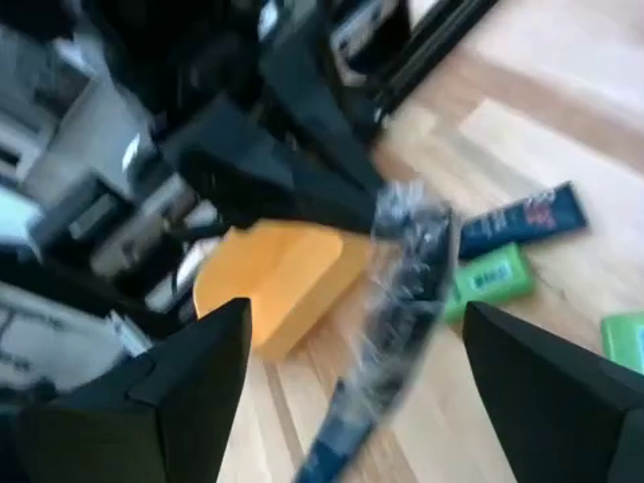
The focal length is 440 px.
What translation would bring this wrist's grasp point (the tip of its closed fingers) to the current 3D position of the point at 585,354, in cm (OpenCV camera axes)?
(3.7, 0.0, -3.2)

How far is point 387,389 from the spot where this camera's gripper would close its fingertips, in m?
0.033

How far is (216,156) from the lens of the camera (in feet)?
0.488

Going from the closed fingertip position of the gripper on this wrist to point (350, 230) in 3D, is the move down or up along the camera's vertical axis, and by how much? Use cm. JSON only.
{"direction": "up", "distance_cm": 2.4}

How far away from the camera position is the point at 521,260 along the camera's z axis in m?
0.320

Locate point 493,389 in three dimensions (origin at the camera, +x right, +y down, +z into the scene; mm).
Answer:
(36, 31, 92)

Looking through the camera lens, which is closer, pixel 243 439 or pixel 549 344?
pixel 549 344

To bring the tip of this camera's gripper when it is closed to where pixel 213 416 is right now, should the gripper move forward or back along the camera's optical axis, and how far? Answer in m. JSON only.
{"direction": "back", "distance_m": 0.028}

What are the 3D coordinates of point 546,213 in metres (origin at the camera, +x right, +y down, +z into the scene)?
(0.171, -0.021, 0.335)

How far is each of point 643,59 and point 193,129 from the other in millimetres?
381

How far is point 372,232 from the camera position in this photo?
0.457 ft

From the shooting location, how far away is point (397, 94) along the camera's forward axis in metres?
0.544

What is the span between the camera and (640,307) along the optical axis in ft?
0.901

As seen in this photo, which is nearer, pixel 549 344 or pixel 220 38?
pixel 549 344

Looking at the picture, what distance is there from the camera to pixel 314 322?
435 mm

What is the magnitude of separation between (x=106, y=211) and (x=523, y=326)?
0.148m

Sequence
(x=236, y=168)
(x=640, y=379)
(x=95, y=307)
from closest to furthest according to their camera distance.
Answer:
(x=640, y=379)
(x=236, y=168)
(x=95, y=307)

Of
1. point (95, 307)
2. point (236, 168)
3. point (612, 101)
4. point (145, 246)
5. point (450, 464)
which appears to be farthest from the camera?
point (95, 307)

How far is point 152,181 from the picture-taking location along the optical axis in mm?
173

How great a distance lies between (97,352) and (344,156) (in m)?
3.742

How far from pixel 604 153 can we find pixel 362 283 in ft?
0.768

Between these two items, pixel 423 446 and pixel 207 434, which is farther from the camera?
pixel 423 446

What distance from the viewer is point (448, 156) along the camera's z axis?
1.479ft

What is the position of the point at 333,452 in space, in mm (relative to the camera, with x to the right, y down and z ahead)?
(9, 172, 354)

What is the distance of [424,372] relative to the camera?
35.5cm

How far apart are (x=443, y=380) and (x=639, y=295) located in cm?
14.5

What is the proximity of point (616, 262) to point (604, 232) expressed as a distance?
2.5cm
